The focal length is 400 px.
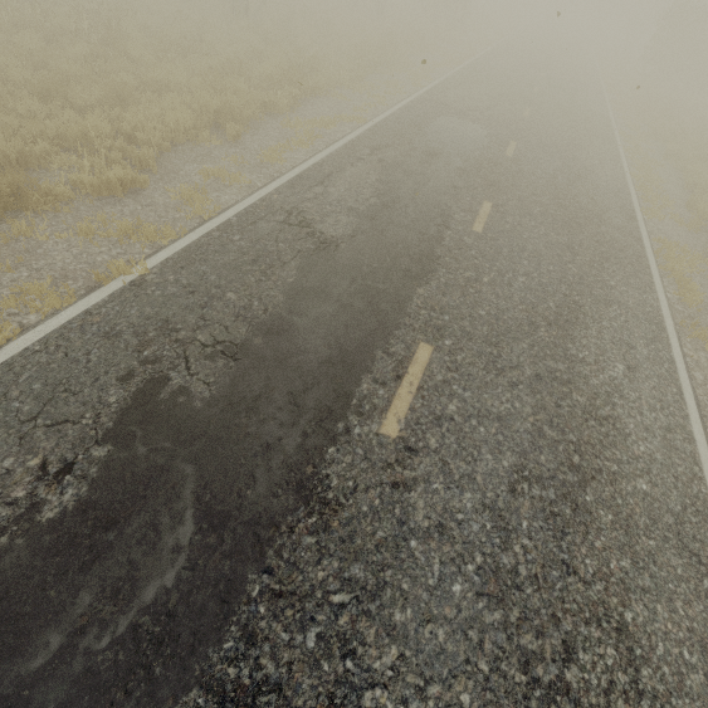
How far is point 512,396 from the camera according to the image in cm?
462

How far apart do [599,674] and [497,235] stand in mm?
6540

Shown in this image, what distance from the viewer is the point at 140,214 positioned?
630 cm

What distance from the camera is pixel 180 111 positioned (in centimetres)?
834

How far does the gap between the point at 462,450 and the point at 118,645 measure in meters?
3.06

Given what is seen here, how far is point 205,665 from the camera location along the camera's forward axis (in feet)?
8.17

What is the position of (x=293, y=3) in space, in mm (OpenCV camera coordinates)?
(-2868, -16963, 20425)

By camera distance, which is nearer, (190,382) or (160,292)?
(190,382)

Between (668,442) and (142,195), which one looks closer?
(668,442)

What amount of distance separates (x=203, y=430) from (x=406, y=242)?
14.8 ft

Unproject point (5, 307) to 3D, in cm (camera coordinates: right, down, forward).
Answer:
(-374, -49, 453)

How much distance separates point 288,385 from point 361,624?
88.0 inches

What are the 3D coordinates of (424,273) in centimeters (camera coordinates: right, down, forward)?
(107, -120, 609)

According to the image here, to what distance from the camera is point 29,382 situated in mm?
3785

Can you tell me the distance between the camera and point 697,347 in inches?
258

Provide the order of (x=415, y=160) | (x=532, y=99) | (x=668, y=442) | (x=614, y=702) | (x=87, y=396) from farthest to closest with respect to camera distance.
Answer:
(x=532, y=99), (x=415, y=160), (x=668, y=442), (x=87, y=396), (x=614, y=702)

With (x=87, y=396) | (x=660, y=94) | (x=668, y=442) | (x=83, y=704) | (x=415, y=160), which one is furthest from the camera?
(x=660, y=94)

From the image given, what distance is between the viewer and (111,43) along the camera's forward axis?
11.1 m

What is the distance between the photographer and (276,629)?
2675 mm

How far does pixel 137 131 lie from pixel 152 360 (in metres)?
5.84

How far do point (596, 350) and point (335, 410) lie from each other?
4045 millimetres

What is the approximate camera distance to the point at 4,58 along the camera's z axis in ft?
28.5

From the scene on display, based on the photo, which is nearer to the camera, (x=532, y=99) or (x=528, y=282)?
(x=528, y=282)
